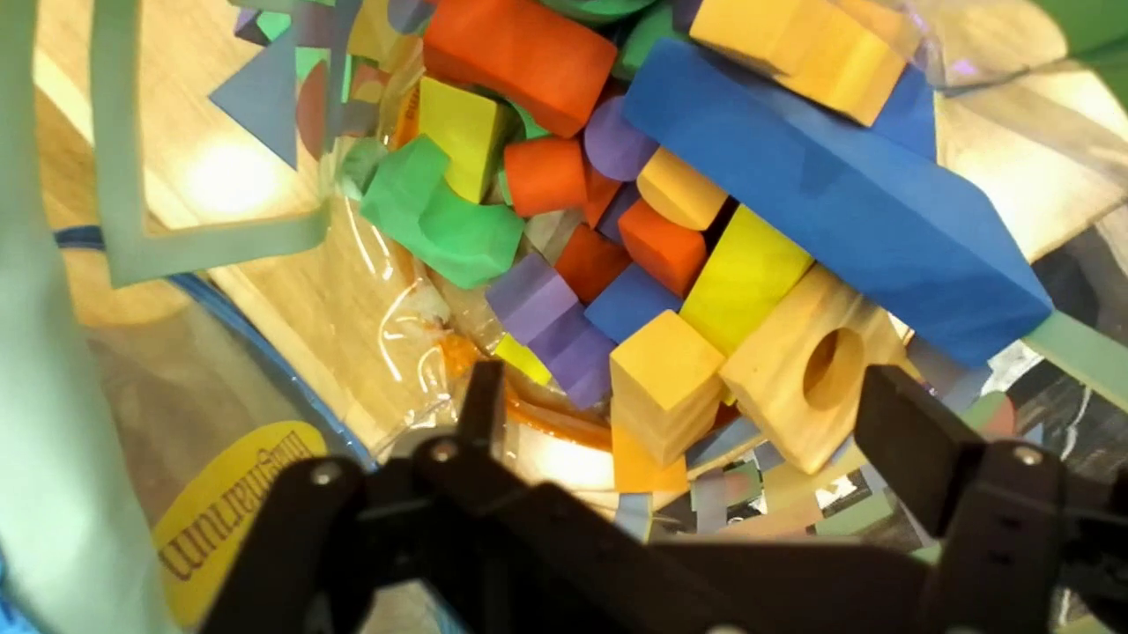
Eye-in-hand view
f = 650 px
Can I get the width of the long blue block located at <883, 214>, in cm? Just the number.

5.4

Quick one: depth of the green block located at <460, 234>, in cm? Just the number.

34.0

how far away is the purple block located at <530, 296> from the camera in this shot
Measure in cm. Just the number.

31.3

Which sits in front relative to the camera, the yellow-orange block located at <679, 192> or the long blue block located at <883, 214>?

long blue block

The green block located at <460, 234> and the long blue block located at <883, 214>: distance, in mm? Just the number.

202

